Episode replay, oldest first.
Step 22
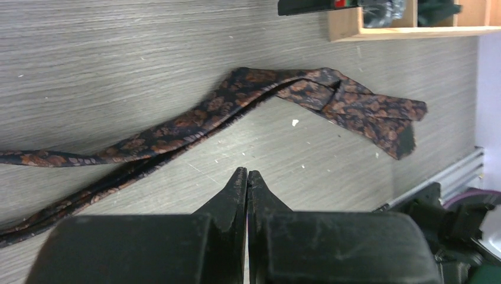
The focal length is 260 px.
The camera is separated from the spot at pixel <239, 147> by 0.299 metres.
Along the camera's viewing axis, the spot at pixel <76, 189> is 0.226 metres out.
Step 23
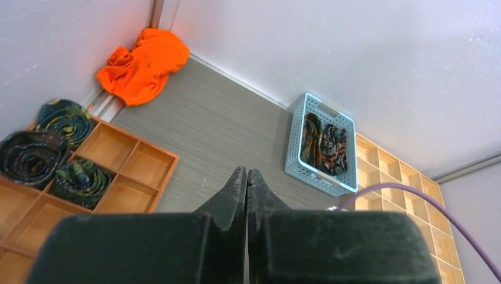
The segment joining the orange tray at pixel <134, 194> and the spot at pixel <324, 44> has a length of 0.619 metres.
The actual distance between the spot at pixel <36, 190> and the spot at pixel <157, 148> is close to 0.212 metres.
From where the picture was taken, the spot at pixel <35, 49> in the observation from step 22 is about 0.200 metres away.
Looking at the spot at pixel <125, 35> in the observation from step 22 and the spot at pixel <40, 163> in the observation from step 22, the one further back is the spot at pixel <125, 35> in the observation from step 22.
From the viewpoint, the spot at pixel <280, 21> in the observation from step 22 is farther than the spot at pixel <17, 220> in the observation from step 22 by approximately 0.094 metres.
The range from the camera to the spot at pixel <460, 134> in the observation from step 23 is 0.845 metres.
